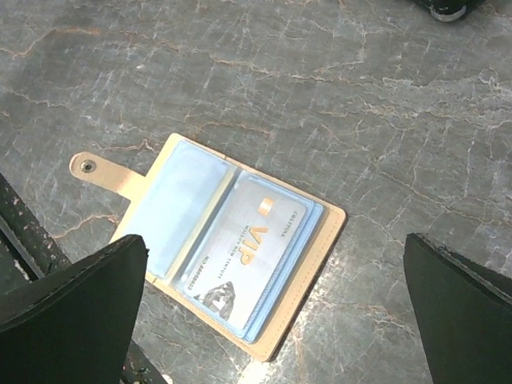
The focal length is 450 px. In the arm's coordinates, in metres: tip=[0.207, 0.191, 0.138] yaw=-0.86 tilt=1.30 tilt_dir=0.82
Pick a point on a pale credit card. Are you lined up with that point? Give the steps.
Pale credit card: at (233, 264)
Where the gripper would land if lowered vertically: (359, 299)
Offset right in the image: about -0.078 m
Offset up in the image: about 0.025 m
Image right, in the arm's axes = (cos(yaw), sin(yaw)) = (cos(-0.86), sin(-0.86)) = (0.652, -0.758)
Image up, in the arm's axes = (-sin(yaw), cos(yaw)) = (0.758, 0.652)
Move = offset right * image right + offset up * image up = -0.078 * (0.652, -0.758) + 0.025 * (0.758, 0.652) = (-0.032, 0.075) m
Goal = tip + move = (0.207, 0.191) + (-0.032, 0.075) = (0.175, 0.266) m
Distance to move = sqrt((-0.032)^2 + 0.075^2) = 0.082 m
Lined up (within 0.02 m)? 0.082 >= 0.02, so no
